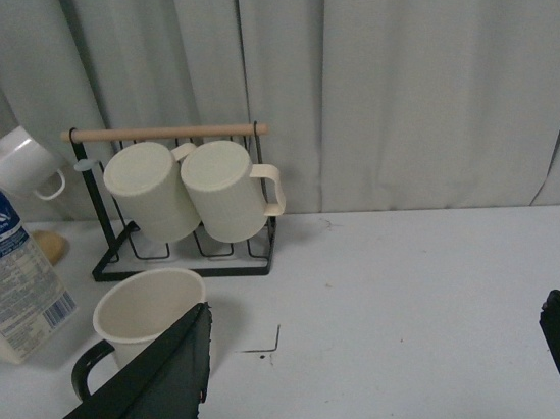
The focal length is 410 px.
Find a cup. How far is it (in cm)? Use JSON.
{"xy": [28, 163], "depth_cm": 48.6}
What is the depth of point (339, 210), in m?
0.65
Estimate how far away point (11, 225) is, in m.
0.33
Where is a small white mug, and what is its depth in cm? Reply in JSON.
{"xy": [220, 175], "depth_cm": 42.5}
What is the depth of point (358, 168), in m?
0.60
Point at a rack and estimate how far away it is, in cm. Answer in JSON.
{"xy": [230, 262], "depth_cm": 54.0}
